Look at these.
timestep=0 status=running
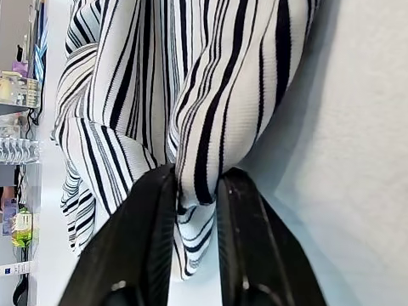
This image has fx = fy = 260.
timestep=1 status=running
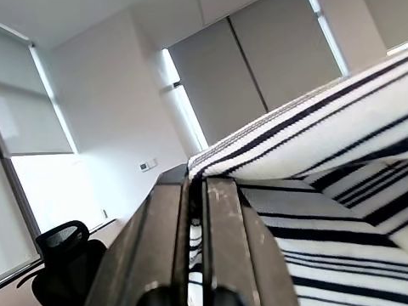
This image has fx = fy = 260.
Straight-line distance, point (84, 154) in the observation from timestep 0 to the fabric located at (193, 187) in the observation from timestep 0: 8.3 cm.
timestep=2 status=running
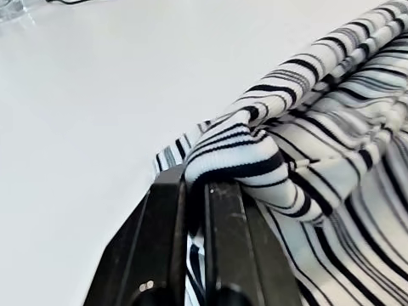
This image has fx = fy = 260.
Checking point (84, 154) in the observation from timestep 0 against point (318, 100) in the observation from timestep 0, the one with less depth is point (318, 100) in the observation from timestep 0.
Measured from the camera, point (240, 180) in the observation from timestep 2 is 7.2 cm away.
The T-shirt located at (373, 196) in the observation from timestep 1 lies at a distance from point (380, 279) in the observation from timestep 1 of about 3.8 cm.
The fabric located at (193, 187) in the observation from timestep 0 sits 8.5 cm from the camera.
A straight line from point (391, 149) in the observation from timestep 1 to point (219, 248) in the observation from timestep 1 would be 6.7 cm long.
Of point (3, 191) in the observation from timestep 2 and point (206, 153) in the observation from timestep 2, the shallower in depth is point (206, 153) in the observation from timestep 2.
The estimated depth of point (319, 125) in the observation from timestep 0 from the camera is 7.8 cm.
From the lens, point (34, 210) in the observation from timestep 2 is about 17.8 cm away.
